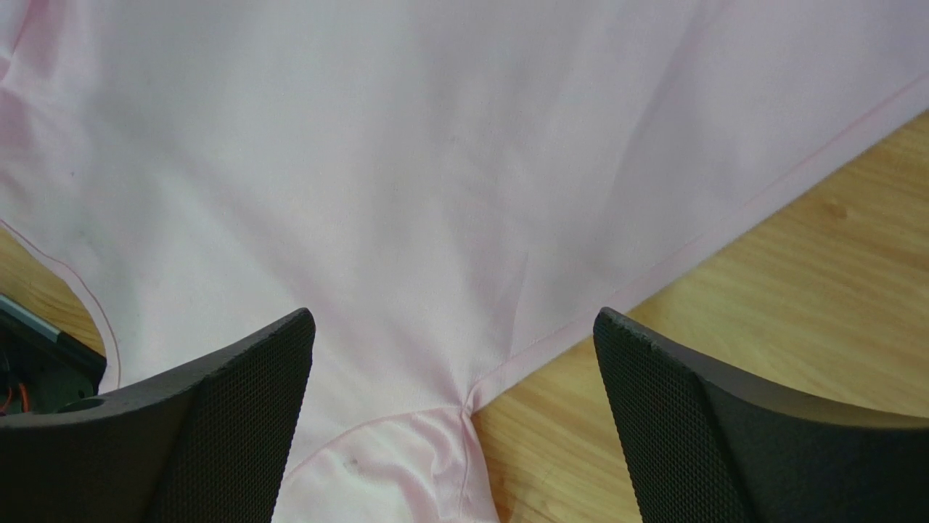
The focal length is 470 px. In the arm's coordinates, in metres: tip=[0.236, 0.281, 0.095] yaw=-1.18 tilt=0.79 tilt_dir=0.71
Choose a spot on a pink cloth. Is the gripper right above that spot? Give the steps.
Pink cloth: at (450, 171)
Where the gripper would land: (511, 271)
Gap right in the image: about -0.030 m
Gap up in the image: about 0.048 m
Image right, in the arm's axes = (cos(yaw), sin(yaw)) = (cos(-1.18), sin(-1.18)) = (0.381, -0.925)
Image up, in the arm's axes = (-sin(yaw), cos(yaw)) = (0.925, 0.381)
Move = gap right * image right + gap up * image up = -0.030 * (0.381, -0.925) + 0.048 * (0.925, 0.381) = (0.033, 0.046) m
Target = tip + move = (0.236, 0.281) + (0.033, 0.046) = (0.269, 0.327) m
Length of the move = sqrt(0.033^2 + 0.046^2) = 0.057 m
Lined up (within 0.02 m)? 0.057 >= 0.02, so no
